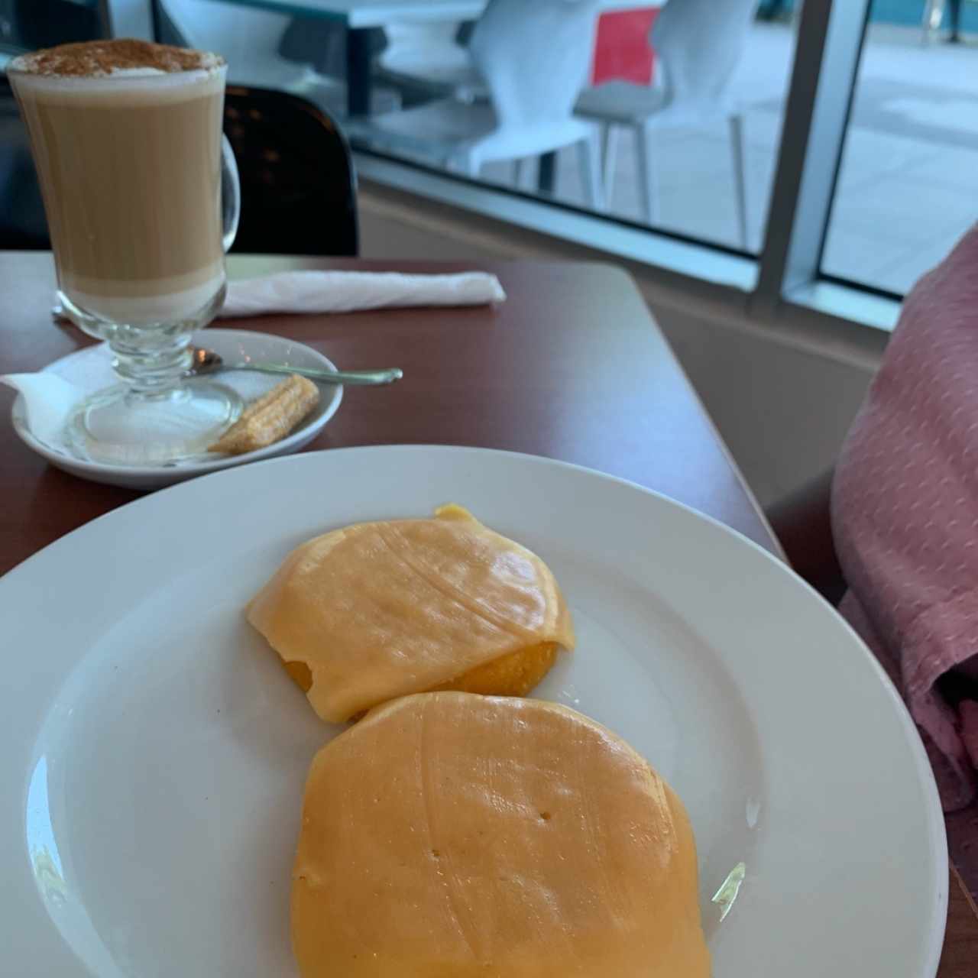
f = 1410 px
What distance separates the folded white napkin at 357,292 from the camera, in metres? 0.622
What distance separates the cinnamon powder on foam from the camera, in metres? 0.487
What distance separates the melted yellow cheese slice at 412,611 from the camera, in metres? 0.420
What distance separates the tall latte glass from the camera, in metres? 0.508
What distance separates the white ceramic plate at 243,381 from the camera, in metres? 0.550
